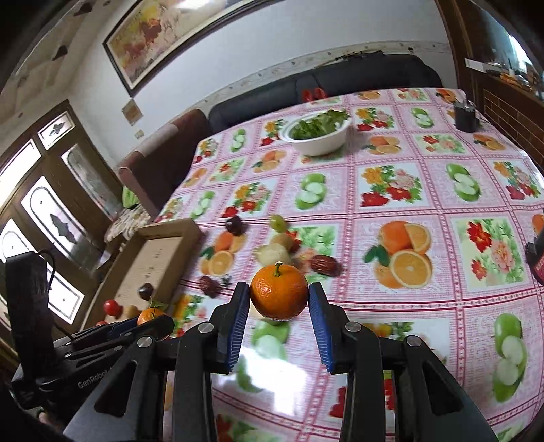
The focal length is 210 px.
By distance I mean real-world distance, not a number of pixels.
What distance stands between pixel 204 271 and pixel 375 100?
1.784ft

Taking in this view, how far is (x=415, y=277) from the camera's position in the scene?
172 millimetres

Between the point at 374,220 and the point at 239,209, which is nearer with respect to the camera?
the point at 374,220

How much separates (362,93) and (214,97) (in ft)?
5.37

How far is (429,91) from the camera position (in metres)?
0.36

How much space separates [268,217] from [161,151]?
1415 mm

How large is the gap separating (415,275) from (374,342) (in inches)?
5.89

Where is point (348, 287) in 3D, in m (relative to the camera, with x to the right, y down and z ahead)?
(0.071, 0.053, 0.198)

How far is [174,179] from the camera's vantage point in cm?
144.1

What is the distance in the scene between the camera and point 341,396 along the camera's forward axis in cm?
12.6

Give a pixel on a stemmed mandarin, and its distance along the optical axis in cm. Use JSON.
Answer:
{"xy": [279, 296], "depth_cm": 11.6}

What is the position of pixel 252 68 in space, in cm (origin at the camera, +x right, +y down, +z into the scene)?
(-21.1, -136.6, 131.7)

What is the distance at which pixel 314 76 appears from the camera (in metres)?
1.13

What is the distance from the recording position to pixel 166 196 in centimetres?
138.6

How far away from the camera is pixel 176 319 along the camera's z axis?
248mm

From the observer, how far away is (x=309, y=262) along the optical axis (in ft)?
0.72

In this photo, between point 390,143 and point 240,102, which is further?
point 240,102

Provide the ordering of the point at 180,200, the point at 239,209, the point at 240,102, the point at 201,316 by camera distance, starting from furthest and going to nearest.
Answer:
the point at 240,102 > the point at 180,200 > the point at 239,209 > the point at 201,316
